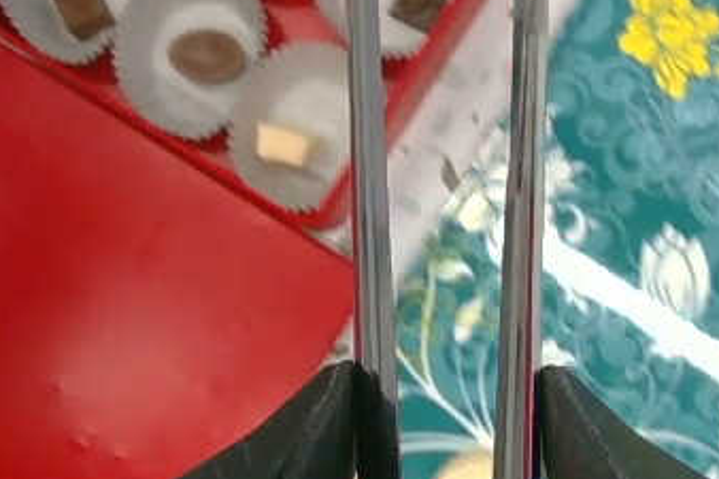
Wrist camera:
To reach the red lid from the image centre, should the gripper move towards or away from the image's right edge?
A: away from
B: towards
A
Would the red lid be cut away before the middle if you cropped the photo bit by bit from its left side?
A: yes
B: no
A
